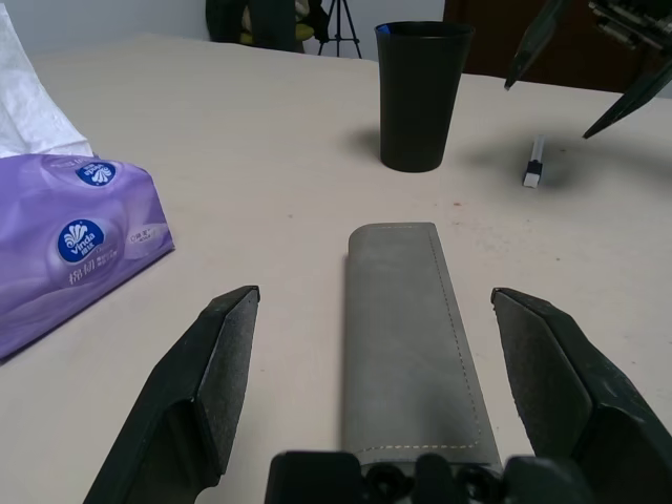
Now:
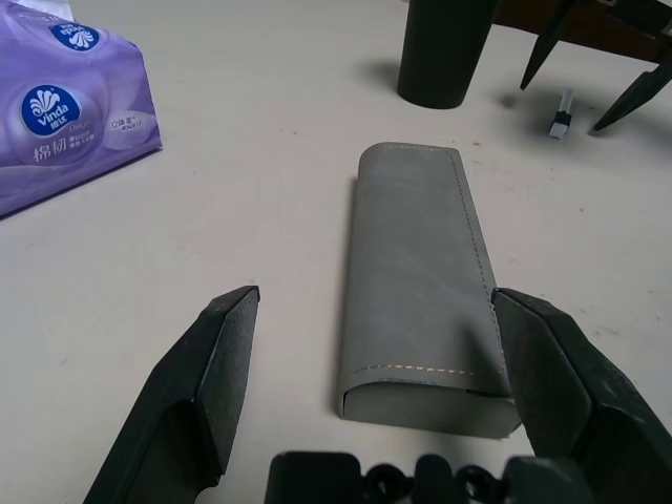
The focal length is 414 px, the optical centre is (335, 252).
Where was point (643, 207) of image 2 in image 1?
[614, 249]
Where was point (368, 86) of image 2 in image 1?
[353, 158]
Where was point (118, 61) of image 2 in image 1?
[132, 187]
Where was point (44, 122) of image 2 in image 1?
[76, 251]
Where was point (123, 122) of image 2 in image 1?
[140, 235]
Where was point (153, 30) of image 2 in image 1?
[157, 127]
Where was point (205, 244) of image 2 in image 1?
hidden
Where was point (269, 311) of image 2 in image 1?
[279, 398]
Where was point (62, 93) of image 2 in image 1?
[89, 224]
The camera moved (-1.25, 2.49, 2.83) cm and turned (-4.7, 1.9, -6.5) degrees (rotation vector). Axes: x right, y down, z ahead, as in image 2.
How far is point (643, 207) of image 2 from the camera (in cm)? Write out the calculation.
Match in image 1: (614, 249)
Lens distortion: small
With the camera's turn undone = (614, 249) rotated by (4.7, -1.9, 6.5) degrees = (595, 246)
Disparity in x = 595 − 643 = -48 px
Pixels from centre = 595 − 335 = 260 px
Depth = (focal length × move right − pixels from centre × move ahead) ÷ disparity = (414 × (-1.25) − 260 × 2.83) ÷ (-48) = (-517.5 − 735.8) ÷ (-48) = -1253.3 ÷ (-48) = 26.1 cm
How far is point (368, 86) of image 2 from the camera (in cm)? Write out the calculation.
Match in image 1: (353, 158)
Lens distortion: small
With the camera's turn undone = (353, 158) rotated by (4.7, -1.9, 6.5) degrees = (352, 124)
Disparity in y = 124 − 86 = 38 px
Pixels from centre = 124 − 252 = -128 px
Depth = (focal length × move down − pixels from centre × move ahead) ÷ disparity = (414 × 2.49 − (-128) × 2.83) ÷ 38 = (1030.86 − (-362.24)) ÷ 38 = 1393.1 ÷ 38 = 36.7 cm
